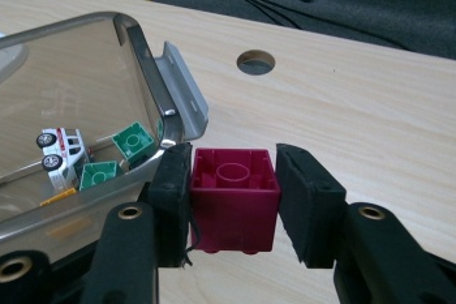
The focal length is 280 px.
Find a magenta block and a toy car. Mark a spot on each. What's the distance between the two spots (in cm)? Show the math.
Magenta block: at (235, 191), depth ≈ 9.2 cm
Toy car: at (67, 157), depth ≈ 25.7 cm
Offset in the image plane ≈ 13.8 cm
Depth offset = 25.7 - 9.2 = 16.5 cm
Distance = sqrt(offset in the image plane^2 + depth offset^2) = sqrt(13.8^2 + 16.5^2) = 21.5 cm
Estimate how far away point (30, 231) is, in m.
0.132
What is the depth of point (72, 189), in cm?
25.5
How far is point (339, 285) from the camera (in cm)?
7.1
